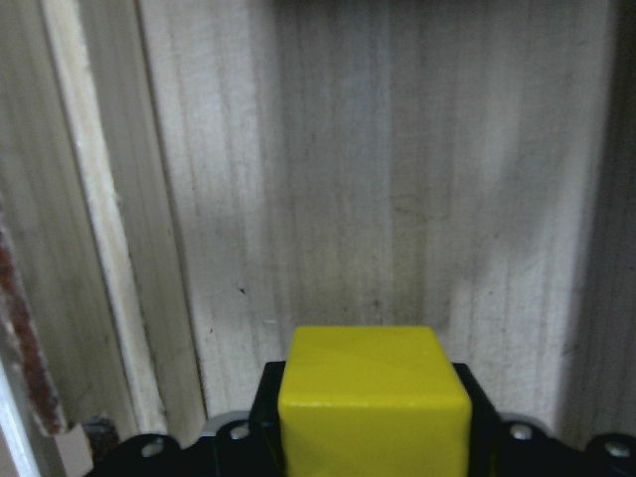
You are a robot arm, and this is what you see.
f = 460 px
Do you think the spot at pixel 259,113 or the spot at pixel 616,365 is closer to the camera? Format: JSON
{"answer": "spot at pixel 259,113"}
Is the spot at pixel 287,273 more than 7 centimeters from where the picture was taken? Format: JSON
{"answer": true}
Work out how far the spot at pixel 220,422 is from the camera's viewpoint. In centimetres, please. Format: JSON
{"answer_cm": 12.1}
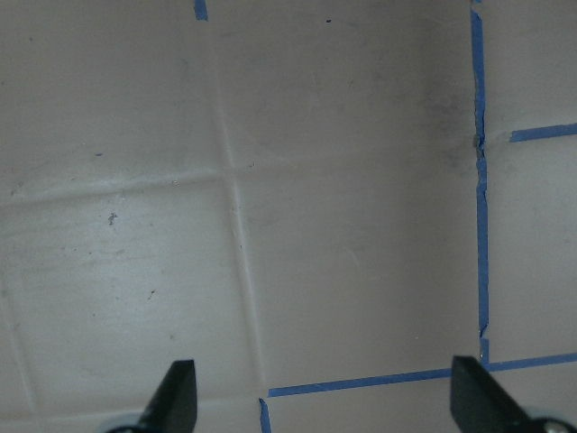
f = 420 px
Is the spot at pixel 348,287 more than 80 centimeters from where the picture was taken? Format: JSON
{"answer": false}
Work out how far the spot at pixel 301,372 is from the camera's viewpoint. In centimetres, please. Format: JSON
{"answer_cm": 44.4}
